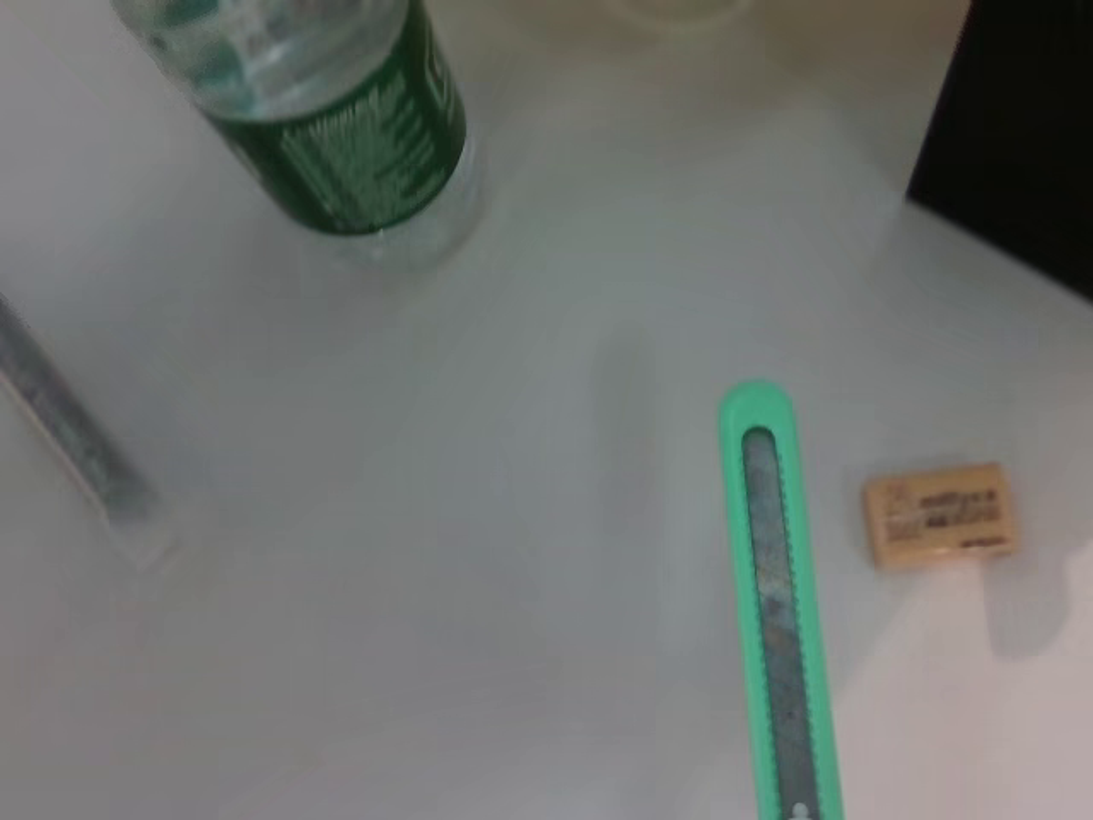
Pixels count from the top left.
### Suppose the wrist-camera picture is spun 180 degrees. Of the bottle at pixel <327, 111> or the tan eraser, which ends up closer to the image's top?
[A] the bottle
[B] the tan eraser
[B] the tan eraser

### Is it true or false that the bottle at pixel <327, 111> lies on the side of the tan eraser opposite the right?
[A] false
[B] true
[B] true

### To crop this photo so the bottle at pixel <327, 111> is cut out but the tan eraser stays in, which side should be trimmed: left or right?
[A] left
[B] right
[A] left

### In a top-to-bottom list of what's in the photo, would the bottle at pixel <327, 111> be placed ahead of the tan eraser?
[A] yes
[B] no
[A] yes

